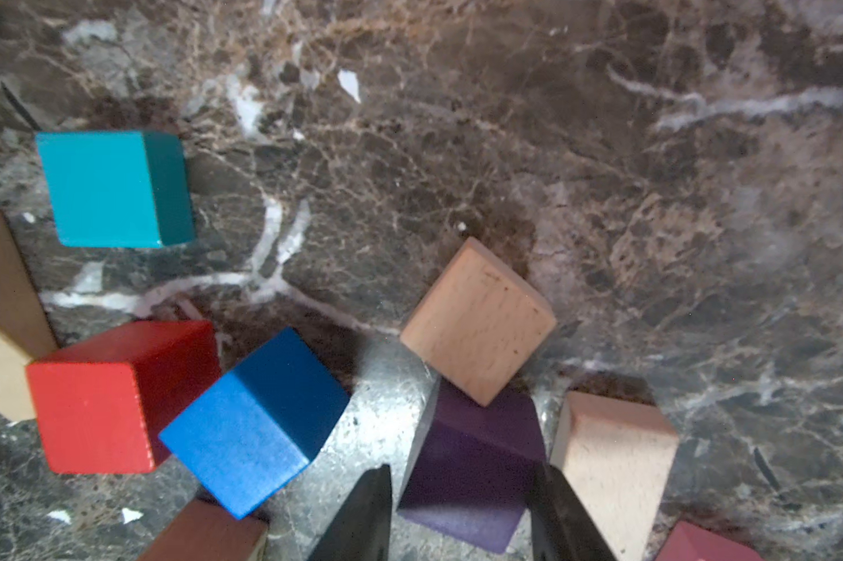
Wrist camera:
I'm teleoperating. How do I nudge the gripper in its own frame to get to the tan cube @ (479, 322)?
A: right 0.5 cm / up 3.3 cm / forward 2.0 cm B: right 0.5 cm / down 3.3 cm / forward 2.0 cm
A
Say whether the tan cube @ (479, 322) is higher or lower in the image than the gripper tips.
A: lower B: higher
B
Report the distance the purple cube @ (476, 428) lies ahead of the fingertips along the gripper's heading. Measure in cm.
0.8 cm
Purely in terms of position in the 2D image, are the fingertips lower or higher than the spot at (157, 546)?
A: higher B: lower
A
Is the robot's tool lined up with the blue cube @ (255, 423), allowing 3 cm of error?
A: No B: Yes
A
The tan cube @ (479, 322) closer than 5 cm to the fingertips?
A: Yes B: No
A
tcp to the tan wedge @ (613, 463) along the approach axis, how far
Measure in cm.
1.2 cm
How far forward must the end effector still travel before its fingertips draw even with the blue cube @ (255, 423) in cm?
0.6 cm
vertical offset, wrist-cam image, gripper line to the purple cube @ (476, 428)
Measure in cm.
up 1.1 cm
